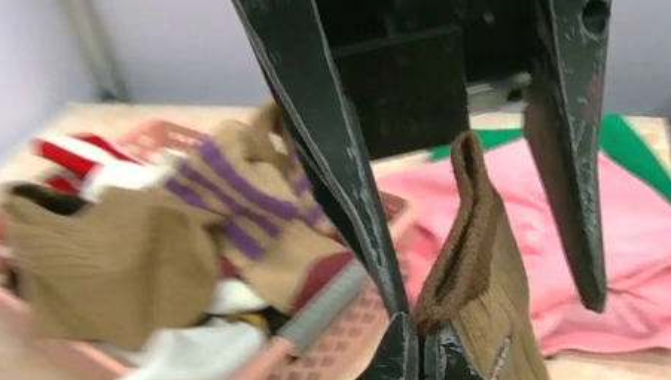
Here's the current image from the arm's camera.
Q: I need to know: is the surface at (369, 139) over 40 centimetres from the camera? Return a boolean.
A: False
Q: Locate any sock with one point. Write "unknown" for anything that's not in the picture.
A: (494, 288)
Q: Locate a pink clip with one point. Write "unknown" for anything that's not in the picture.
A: unknown
